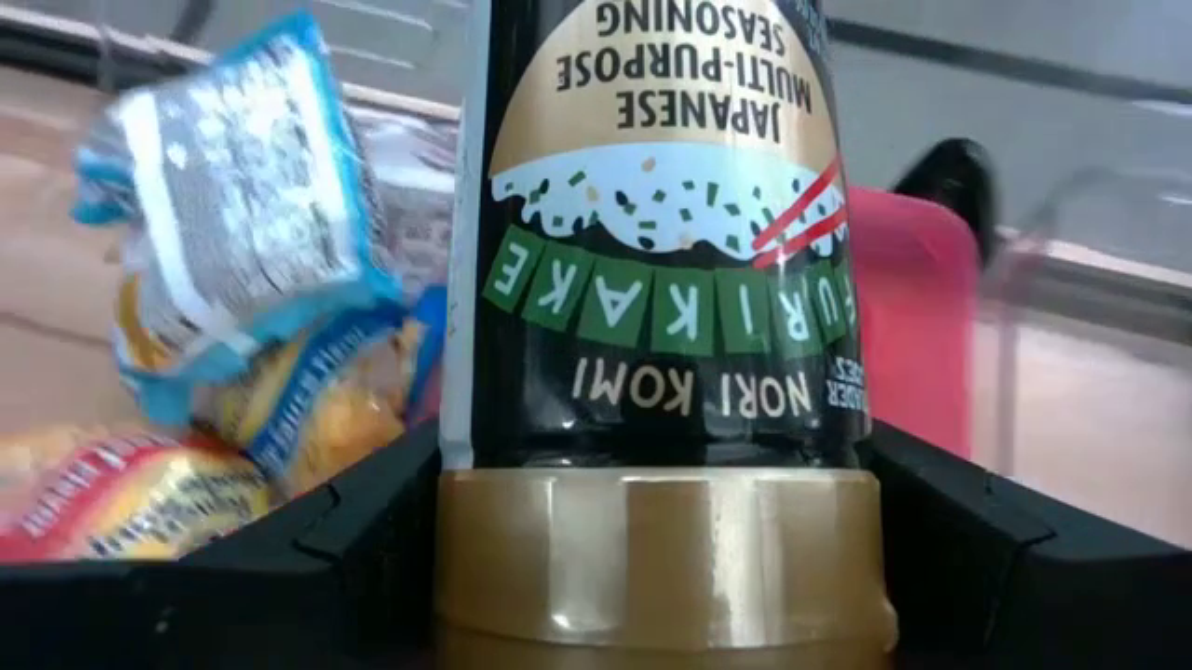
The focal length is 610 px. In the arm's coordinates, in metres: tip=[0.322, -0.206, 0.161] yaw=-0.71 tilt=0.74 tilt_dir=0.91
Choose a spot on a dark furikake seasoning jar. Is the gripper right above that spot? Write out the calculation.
Dark furikake seasoning jar: at (663, 242)
Where the gripper would land: (652, 440)
Error right in the picture ≈ 0.000 m
Error up in the picture ≈ 0.014 m
Picture right, in the arm's axes = (cos(yaw), sin(yaw)) = (cos(-0.71), sin(-0.71)) = (0.758, -0.652)
Picture up, in the arm's axes = (-sin(yaw), cos(yaw)) = (0.652, 0.758)
Move = error right × picture right + error up × picture up = 0.000 × (0.758, -0.652) + 0.014 × (0.652, 0.758) = (0.009, 0.011) m
Goal = tip + move = (0.322, -0.206) + (0.009, 0.011) = (0.331, -0.195) m
Distance to move = √(0.009² + 0.011²) = 0.014 m
Lined up (within 0.02 m)? 0.014 < 0.02, so yes
